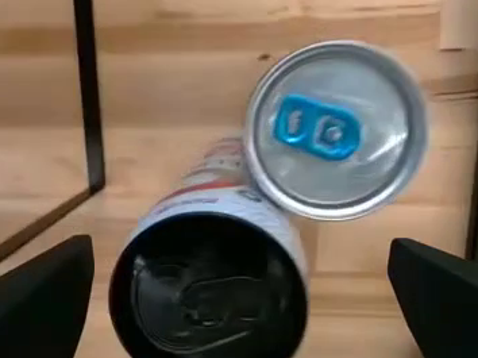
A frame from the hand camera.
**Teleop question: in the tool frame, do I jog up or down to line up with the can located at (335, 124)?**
Up.

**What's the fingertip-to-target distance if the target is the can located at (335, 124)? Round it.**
About 2 inches.

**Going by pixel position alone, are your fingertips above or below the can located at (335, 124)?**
Below.

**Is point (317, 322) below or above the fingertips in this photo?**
Below.

